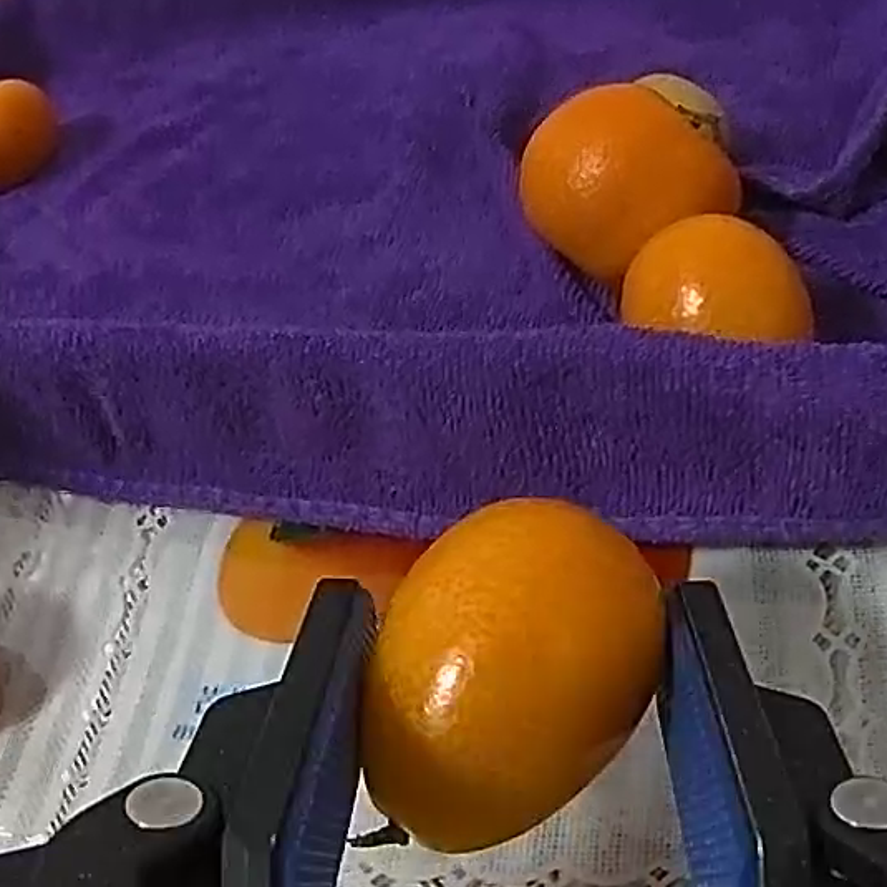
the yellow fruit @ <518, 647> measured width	1.1 inches
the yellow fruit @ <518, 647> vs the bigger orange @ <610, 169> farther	the bigger orange
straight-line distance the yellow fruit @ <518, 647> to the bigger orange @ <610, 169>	4.2 inches
